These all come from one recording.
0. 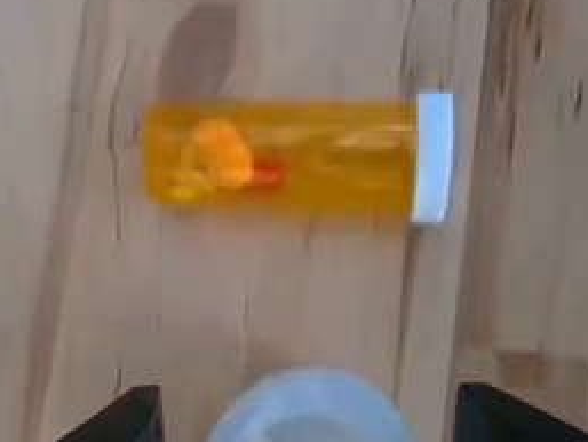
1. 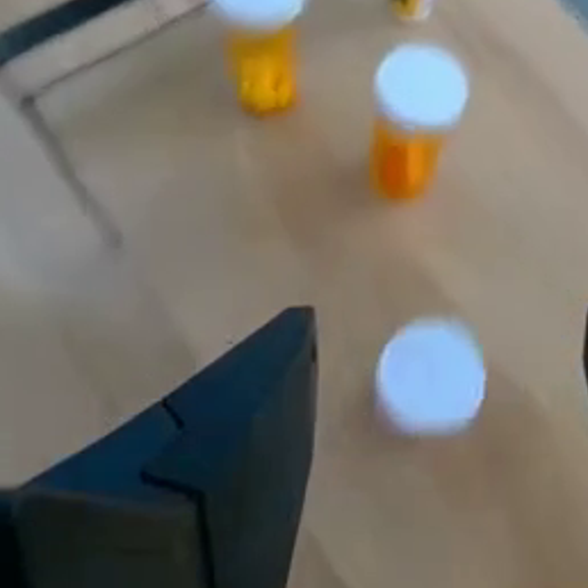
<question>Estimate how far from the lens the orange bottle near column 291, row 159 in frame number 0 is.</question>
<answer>Around 15.9cm.</answer>
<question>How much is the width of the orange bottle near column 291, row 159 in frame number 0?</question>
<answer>Looks like 2.3cm.</answer>
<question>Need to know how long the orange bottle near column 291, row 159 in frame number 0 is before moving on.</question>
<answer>Estimated 6.5cm.</answer>
